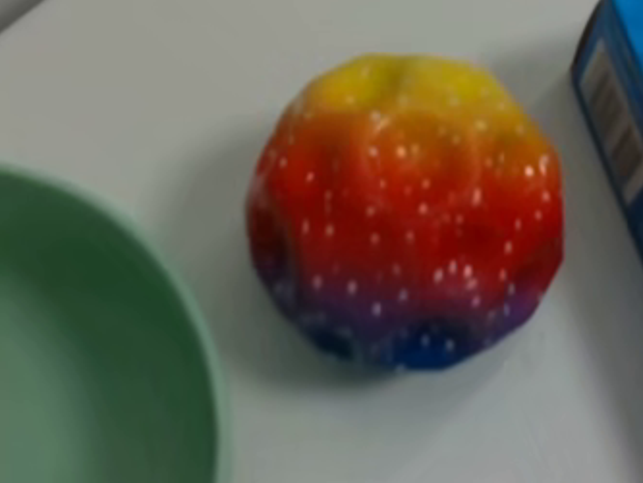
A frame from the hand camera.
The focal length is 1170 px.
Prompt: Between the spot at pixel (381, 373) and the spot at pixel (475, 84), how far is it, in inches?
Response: 2.8 inches.

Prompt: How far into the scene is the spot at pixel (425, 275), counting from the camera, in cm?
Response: 21.4 centimetres.

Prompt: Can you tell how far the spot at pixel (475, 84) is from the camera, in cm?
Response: 22.7 centimetres.

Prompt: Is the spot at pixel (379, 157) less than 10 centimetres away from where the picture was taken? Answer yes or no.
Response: No.

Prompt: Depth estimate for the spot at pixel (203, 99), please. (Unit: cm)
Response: 28.5 centimetres.

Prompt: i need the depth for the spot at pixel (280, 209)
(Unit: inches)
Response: 8.8 inches.

